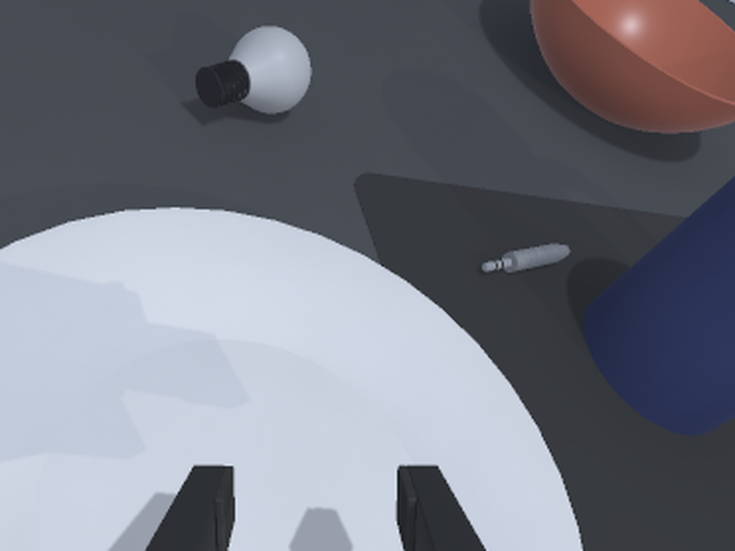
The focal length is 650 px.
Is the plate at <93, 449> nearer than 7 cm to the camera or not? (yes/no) No.
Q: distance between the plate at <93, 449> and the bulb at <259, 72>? About 14.6 cm.
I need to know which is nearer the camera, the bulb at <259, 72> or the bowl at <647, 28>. The bulb.
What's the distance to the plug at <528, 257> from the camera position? About 25.7 cm.
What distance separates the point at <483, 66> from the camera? About 36.8 cm.
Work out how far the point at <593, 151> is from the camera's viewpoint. About 35.9 cm.
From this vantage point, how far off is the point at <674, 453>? About 23.2 cm.
